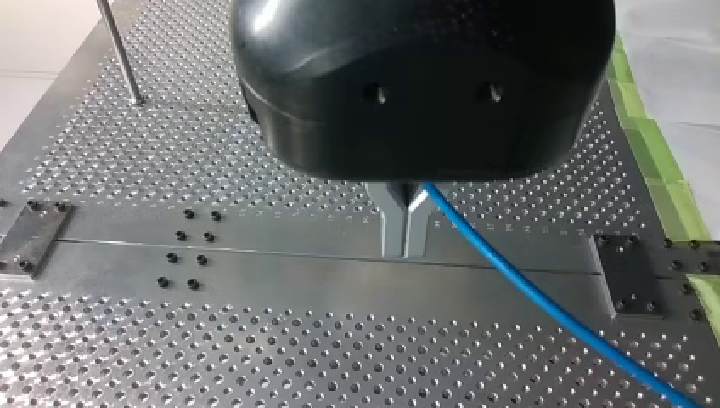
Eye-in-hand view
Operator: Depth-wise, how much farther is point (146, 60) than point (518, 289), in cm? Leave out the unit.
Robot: 24.1
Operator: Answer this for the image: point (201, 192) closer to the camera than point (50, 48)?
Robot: yes
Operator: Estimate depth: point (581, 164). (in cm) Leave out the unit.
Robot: 64.8
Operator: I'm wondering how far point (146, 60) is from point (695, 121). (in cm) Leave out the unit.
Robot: 78.4
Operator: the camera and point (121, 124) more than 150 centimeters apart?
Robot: no
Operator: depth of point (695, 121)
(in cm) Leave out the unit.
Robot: 71.0
